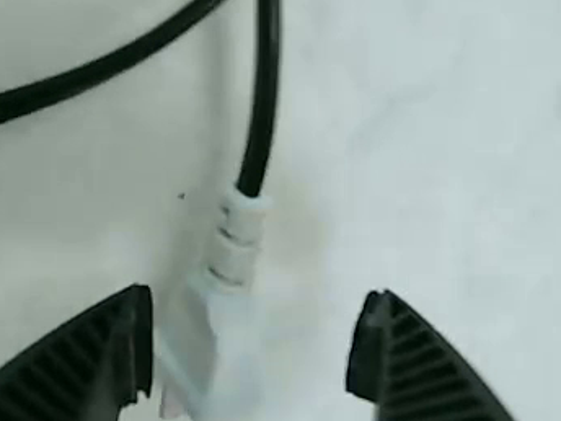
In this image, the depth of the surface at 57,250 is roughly 13.2 centimetres.
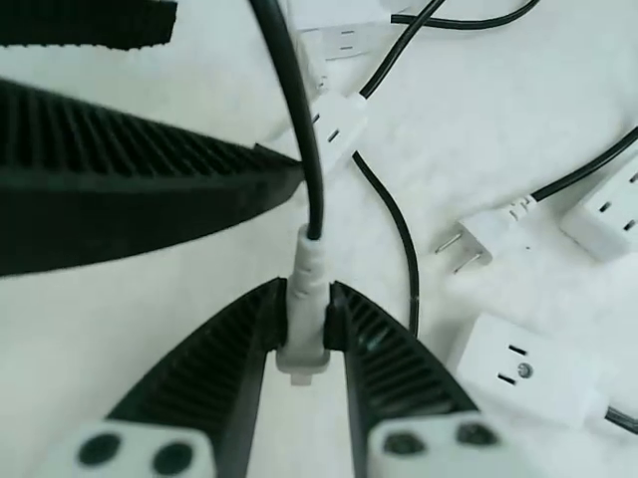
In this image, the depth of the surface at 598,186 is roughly 19.6 centimetres.
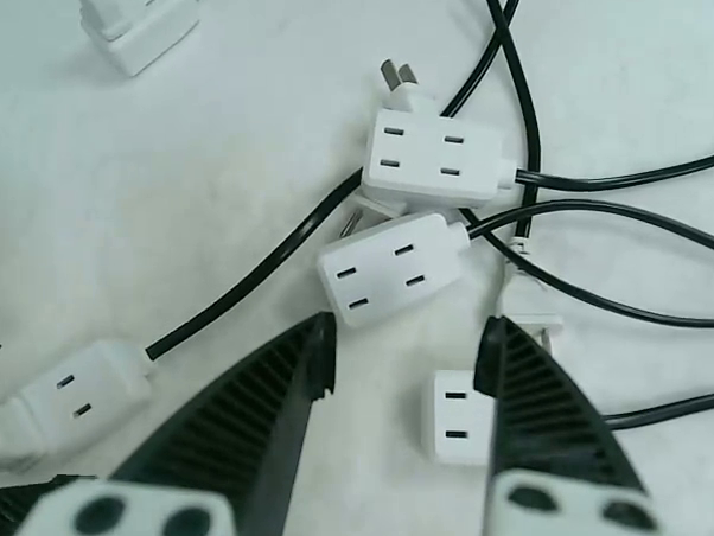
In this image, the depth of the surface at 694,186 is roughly 20.9 centimetres.
